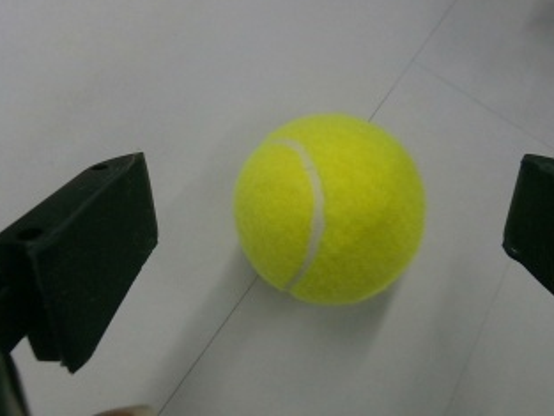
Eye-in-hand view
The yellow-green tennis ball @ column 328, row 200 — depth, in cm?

10.7

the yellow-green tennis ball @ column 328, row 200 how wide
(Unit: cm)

6.0

